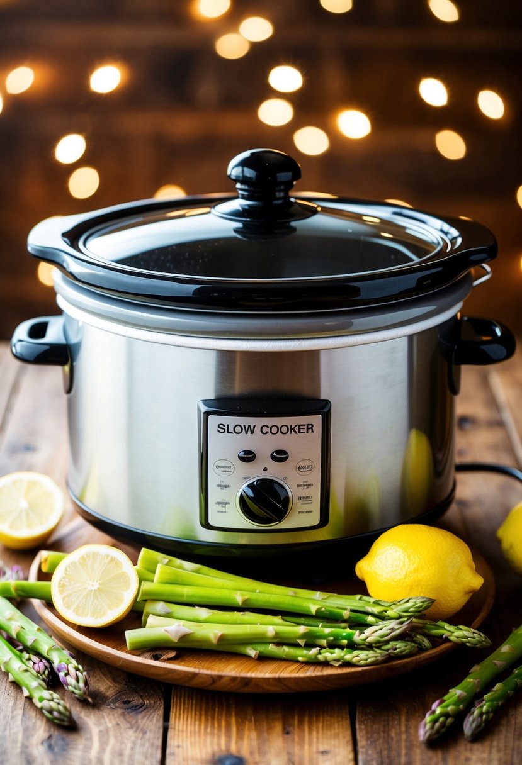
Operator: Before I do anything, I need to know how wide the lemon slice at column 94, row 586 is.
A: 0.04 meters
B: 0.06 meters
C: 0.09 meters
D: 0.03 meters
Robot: B
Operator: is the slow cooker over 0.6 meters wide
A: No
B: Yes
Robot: A
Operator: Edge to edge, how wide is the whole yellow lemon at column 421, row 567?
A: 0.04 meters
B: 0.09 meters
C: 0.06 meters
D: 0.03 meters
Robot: C
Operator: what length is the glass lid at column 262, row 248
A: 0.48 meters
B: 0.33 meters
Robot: B
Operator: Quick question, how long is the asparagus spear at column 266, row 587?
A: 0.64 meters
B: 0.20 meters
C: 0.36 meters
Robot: B
